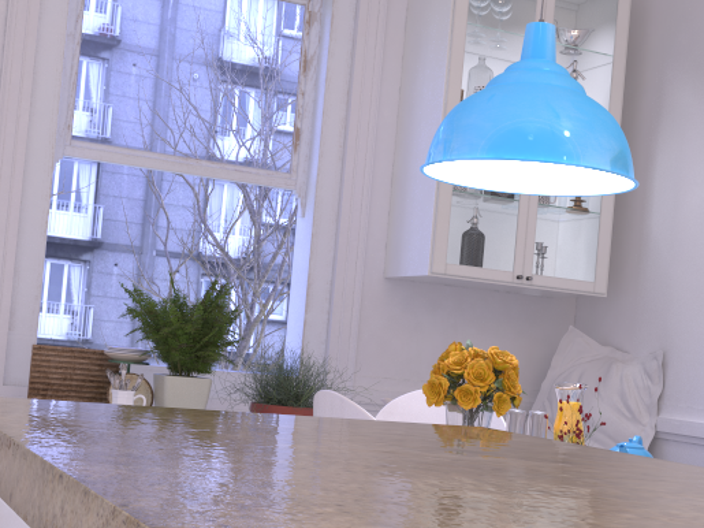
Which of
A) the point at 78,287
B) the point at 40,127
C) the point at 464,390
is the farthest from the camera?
the point at 78,287

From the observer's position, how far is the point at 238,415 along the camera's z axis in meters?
1.34

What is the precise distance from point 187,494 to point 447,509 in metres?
0.14

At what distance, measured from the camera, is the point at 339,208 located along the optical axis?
192 inches

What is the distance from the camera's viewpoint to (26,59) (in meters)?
4.37

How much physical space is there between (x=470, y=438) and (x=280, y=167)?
12.1 feet

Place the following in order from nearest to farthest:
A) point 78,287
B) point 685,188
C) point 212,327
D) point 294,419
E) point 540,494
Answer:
1. point 540,494
2. point 294,419
3. point 212,327
4. point 685,188
5. point 78,287

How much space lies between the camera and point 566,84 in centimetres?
305

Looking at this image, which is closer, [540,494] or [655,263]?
[540,494]

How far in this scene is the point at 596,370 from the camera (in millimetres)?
4908

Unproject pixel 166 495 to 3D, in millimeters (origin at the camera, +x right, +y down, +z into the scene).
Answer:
(-94, 117, 610)

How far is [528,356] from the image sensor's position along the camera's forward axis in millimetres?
5188

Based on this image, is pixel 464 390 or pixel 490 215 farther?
pixel 490 215

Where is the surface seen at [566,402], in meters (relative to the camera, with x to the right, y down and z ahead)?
(0.53, 0.34, 2.96)

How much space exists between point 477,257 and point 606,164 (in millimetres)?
1724

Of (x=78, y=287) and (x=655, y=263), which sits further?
(x=78, y=287)

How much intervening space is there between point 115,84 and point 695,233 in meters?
2.28

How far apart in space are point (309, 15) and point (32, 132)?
125cm

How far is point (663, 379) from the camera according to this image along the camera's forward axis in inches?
185

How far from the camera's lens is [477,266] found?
4.65 meters

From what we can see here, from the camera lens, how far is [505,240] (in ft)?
15.4

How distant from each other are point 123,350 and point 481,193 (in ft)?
4.97

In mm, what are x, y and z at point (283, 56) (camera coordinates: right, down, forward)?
(-273, -831, 4931)
